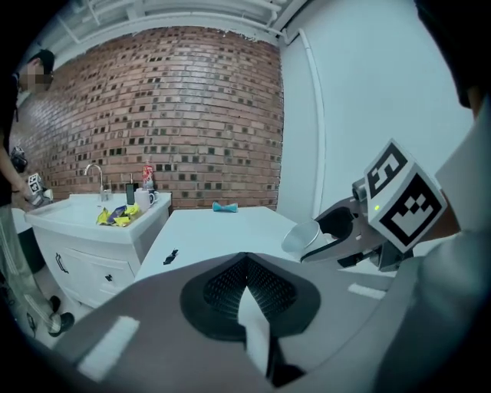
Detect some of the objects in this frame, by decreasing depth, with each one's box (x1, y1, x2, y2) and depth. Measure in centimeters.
1. blue bow-shaped object: [213, 202, 238, 213], 62.8 cm
2. white mug: [149, 190, 159, 206], 53.5 cm
3. white mug: [134, 188, 151, 213], 49.1 cm

